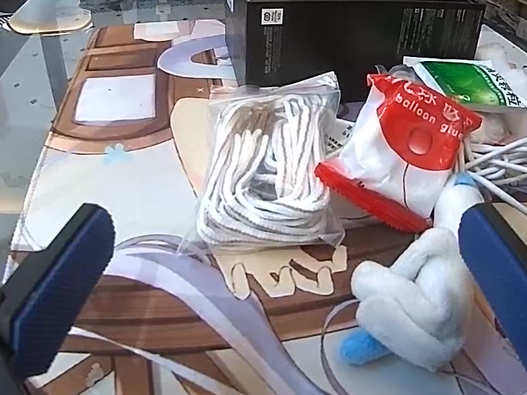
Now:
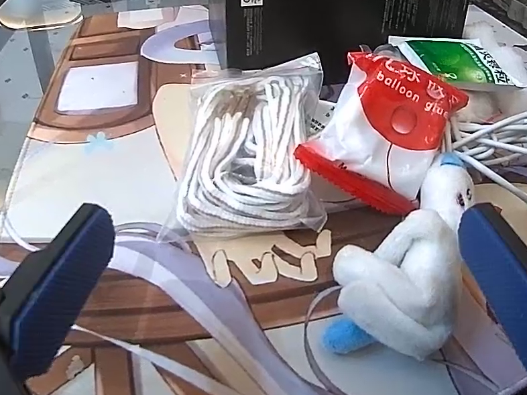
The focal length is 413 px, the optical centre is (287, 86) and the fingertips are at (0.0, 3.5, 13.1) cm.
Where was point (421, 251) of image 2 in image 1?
[436, 268]
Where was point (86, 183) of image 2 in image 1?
[104, 193]
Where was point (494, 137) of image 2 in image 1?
[505, 158]
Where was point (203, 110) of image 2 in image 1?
[223, 126]
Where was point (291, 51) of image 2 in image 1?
[308, 69]
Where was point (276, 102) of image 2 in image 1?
[296, 120]
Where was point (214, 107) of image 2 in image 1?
[234, 123]
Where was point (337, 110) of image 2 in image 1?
[356, 130]
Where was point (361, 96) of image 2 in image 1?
[380, 117]
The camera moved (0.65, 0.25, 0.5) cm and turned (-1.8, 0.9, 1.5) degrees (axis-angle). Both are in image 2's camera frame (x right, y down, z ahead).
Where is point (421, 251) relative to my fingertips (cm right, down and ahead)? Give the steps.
In image 1: (436, 268)
Lens distortion: too large to triangulate
Depth by eye ≈ 12.3 cm
Right of the camera ≈ 4.4 cm
Down from the camera ≈ 5.4 cm
Offset = (right, down, depth) − fingertips = (4.4, 5.4, 12.3) − (0.0, 3.5, 13.1) = (4.4, 1.9, -0.8) cm
If I closed now, would that point be between the fingertips? maybe
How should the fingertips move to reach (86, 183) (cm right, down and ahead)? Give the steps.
In image 1: (104, 193)
Lens distortion: too large to triangulate
Depth by eye ≈ 18.3 cm
Right of the camera ≈ -10.0 cm
Down from the camera ≈ 4.8 cm
Offset = (right, down, depth) − fingertips = (-10.0, 4.8, 18.3) − (0.0, 3.5, 13.1) = (-10.0, 1.3, 5.2) cm
If I closed now, would that point be between the fingertips? no
